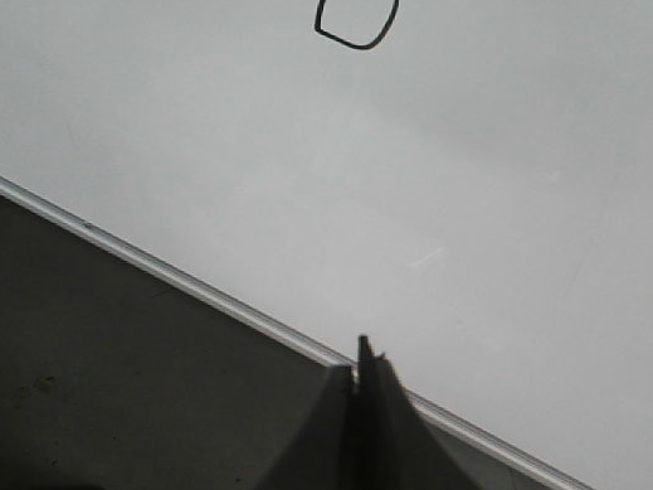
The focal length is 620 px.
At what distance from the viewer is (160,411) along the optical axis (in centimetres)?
117.6

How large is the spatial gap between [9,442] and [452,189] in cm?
109.4

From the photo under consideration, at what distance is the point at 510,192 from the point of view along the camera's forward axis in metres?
0.367

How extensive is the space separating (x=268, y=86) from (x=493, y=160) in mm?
152

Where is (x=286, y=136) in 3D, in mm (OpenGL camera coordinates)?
(-27, 72, -415)

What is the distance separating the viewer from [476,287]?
405mm

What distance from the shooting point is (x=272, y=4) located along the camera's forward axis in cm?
37.8

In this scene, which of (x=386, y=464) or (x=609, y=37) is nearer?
(x=386, y=464)

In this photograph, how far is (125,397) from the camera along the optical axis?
1191 millimetres

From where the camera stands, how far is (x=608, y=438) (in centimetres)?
41.5

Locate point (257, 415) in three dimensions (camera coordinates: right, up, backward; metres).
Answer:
(-0.128, -0.316, -1.164)

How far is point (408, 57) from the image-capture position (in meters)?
0.359

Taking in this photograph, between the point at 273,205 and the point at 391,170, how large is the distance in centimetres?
9.6

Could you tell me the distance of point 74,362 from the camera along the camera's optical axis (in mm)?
1222

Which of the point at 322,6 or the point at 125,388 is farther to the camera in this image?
the point at 125,388

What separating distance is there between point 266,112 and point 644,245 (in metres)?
0.246

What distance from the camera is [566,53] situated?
32.3 cm

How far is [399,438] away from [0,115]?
52.1 cm

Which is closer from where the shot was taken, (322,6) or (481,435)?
(322,6)

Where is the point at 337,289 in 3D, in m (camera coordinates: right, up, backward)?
(0.008, -0.032, -0.455)

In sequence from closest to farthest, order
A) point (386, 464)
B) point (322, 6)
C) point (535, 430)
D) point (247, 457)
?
1. point (386, 464)
2. point (322, 6)
3. point (535, 430)
4. point (247, 457)

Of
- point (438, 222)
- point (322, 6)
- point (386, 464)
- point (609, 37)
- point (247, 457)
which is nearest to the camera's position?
point (386, 464)

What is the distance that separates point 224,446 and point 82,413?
0.906 feet
